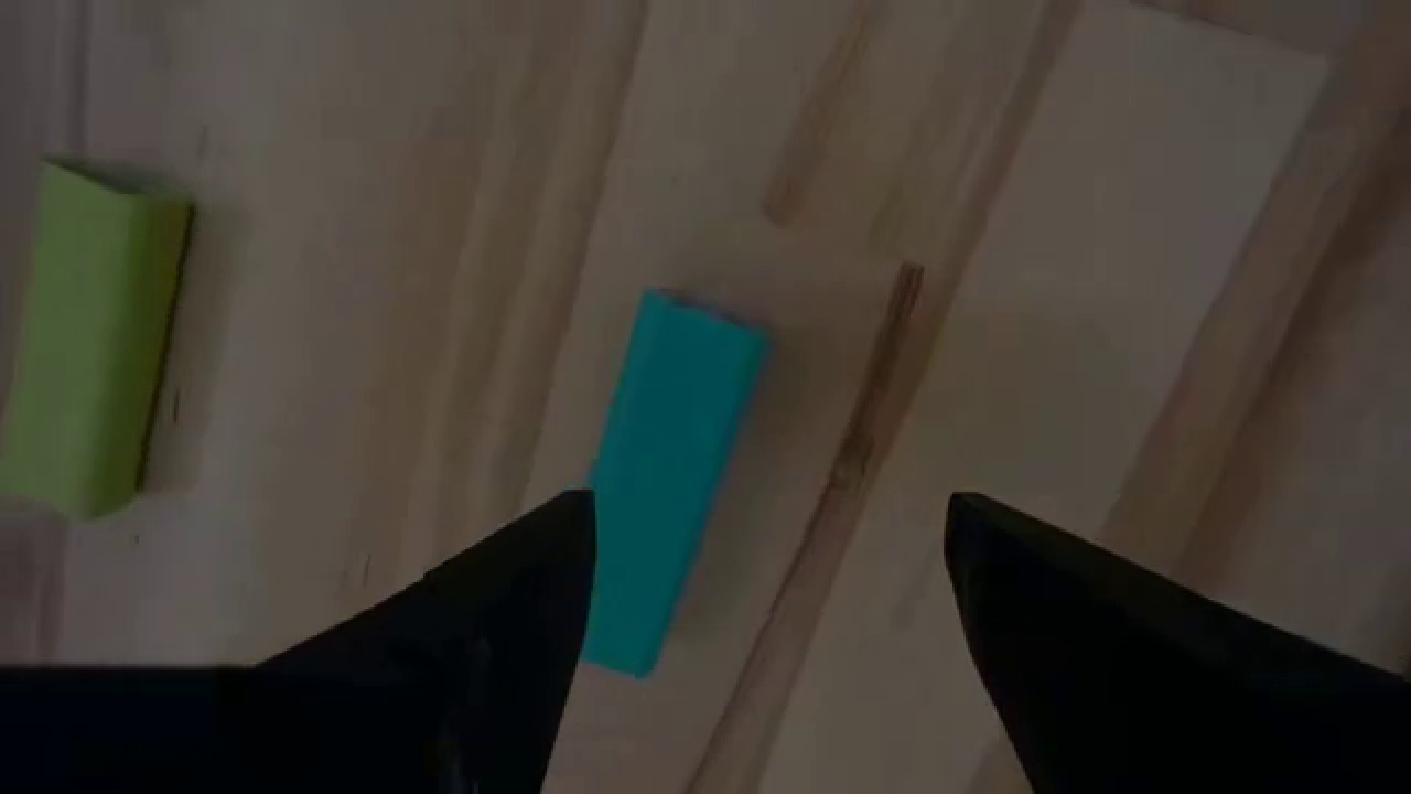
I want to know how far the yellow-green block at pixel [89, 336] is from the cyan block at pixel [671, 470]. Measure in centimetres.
12.5 cm
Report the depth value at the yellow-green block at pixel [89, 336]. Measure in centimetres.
14.6 cm
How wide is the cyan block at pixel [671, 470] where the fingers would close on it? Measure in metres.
0.024 m
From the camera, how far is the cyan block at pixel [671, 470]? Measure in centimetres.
13.3 cm
